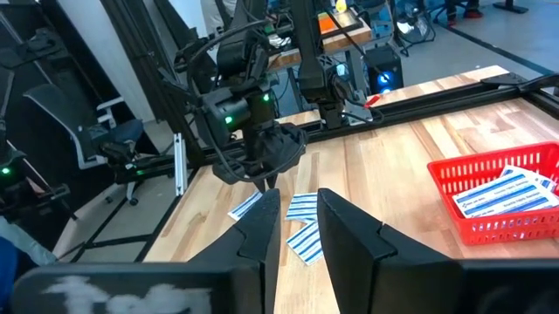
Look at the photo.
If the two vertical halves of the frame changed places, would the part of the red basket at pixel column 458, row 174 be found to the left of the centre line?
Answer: yes
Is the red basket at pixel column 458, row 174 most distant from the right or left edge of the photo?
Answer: left
